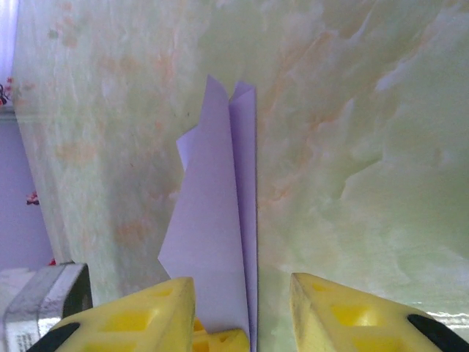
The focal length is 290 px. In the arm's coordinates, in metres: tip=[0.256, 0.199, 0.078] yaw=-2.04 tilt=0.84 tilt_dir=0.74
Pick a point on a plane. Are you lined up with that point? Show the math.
Plane: at (216, 220)
Where the gripper would land, going straight down: (339, 233)
Offset right in the image: about -0.070 m
Offset up in the image: about -0.004 m
Image right, in the arm's axes = (cos(yaw), sin(yaw)) = (cos(-2.04), sin(-2.04)) = (-0.452, -0.892)
Image up, in the arm's axes = (-sin(yaw), cos(yaw)) = (0.892, -0.452)
Move = offset right * image right + offset up * image up = -0.070 * (-0.452, -0.892) + (-0.004) * (0.892, -0.452) = (0.028, 0.064) m
New position = tip + move = (0.256, 0.199) + (0.028, 0.064) = (0.284, 0.263) m
Length of the move = sqrt(0.028^2 + 0.064^2) = 0.070 m
Lined up (within 0.02 m)? 0.070 >= 0.02, so no
